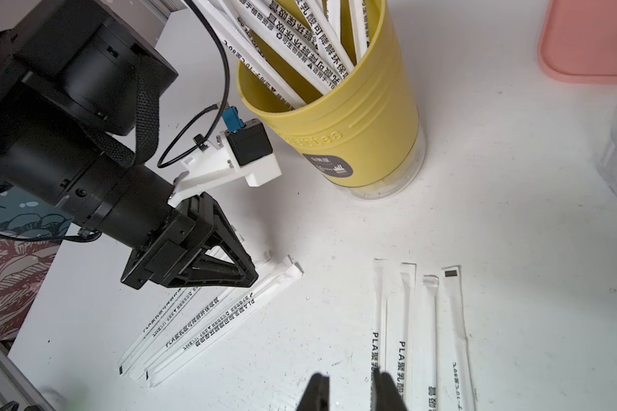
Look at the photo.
- What planar nudge makes the fingers point straight at the straws @ (315, 29)? Write numbers in words.
- Left: twenty-five millimetres and up: one hundred six millimetres
- Where does the storage container @ (347, 125) lie vertically with respect to the gripper's line of approach, according to the wrist camera? Write numbers in words.
- Up: fifty millimetres
- If the gripper moves 100 millimetres in the direction it points, is it still short of the storage container @ (347, 125), or not? Return a boolean.
- True
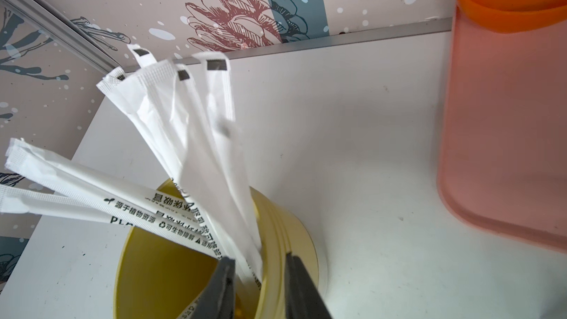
- What planar nudge makes the fingers point straight at the straws @ (195, 151)? Write numbers in words.
- Left: twenty-nine millimetres and up: thirty-two millimetres
- Where does the storage container @ (144, 271) lie vertically with respect to the gripper's line of approach, according to the wrist camera? Write numbers in words.
- Down: seventy-four millimetres
- If the gripper moves 70 millimetres in the direction it points, is it still short of the storage container @ (144, 271), or not? Return a boolean.
- False
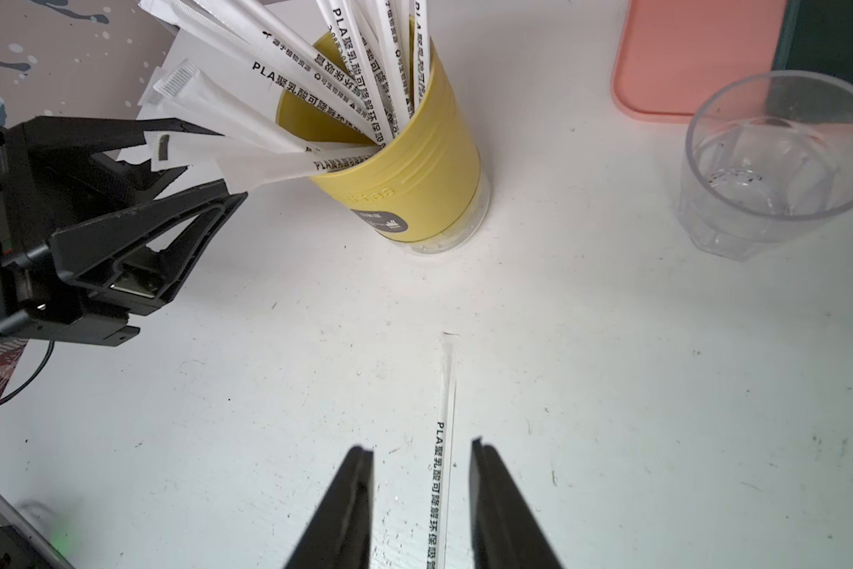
- What planar nudge makes the fingers point straight at the pink tray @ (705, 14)? Write numbers in words.
- Right: two hundred forty-two millimetres and up: ninety-eight millimetres
- If the gripper moves 100 millimetres in the direction it points, is it still short of the pink tray, or not? Return a boolean.
- True
